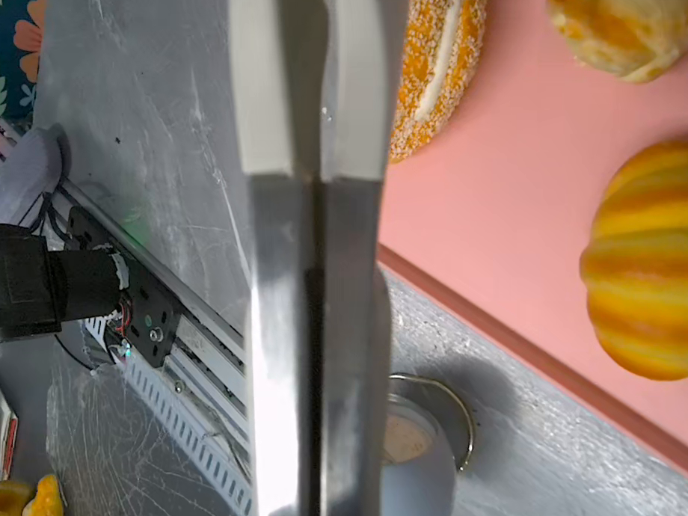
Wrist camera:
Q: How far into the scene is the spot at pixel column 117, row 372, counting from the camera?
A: ~50.8 centimeters
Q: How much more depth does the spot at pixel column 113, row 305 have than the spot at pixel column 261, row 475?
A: ~40.7 centimeters
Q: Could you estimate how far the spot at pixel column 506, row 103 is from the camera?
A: ~27.7 centimeters
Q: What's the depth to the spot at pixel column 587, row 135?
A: ~25.6 centimeters
